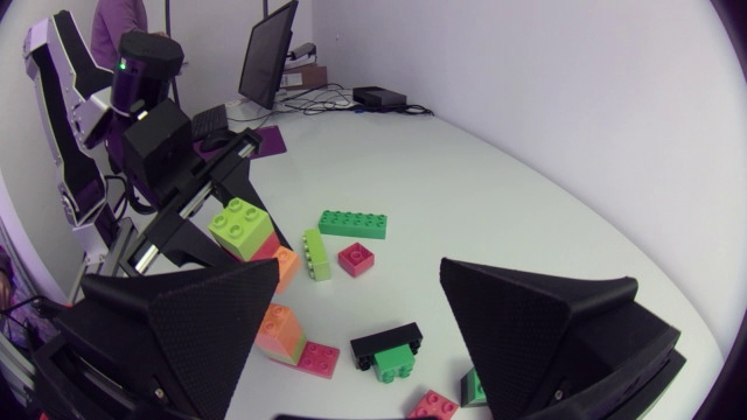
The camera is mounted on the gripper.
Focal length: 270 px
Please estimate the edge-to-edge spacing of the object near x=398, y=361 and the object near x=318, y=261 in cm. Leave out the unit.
12.2
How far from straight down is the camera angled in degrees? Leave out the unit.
54
